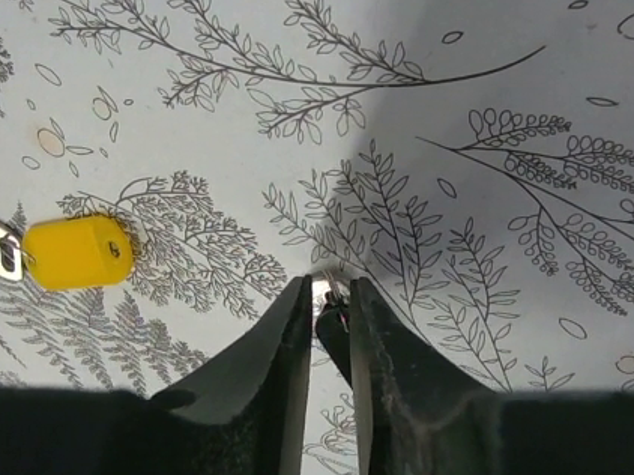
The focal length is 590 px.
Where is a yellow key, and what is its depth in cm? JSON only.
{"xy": [83, 251], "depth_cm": 18.2}
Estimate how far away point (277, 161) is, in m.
0.143
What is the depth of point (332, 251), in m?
0.153
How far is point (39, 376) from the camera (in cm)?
25.6
